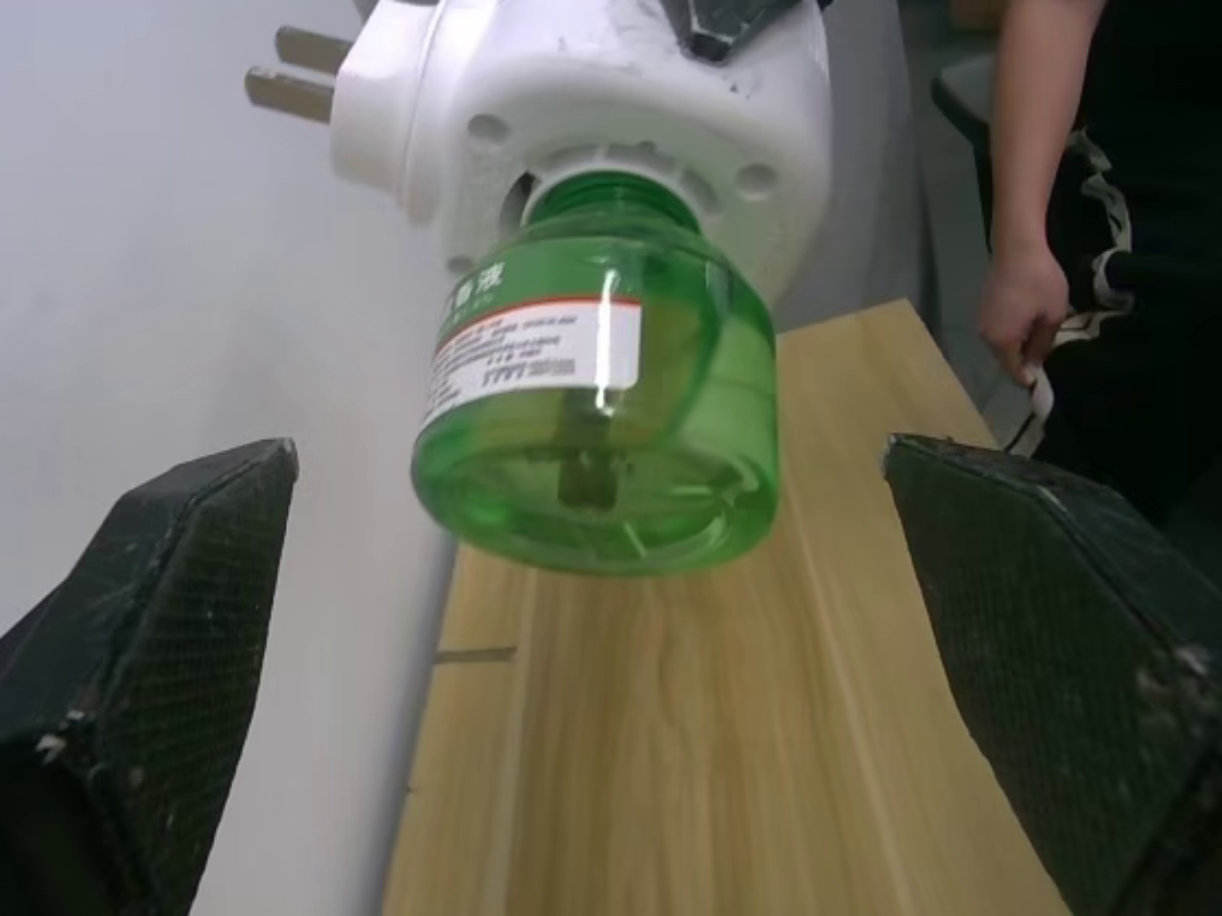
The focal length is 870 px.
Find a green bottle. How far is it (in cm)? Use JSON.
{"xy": [597, 438], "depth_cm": 9.2}
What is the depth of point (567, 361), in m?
0.09
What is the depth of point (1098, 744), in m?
0.07
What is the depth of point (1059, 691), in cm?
7.0
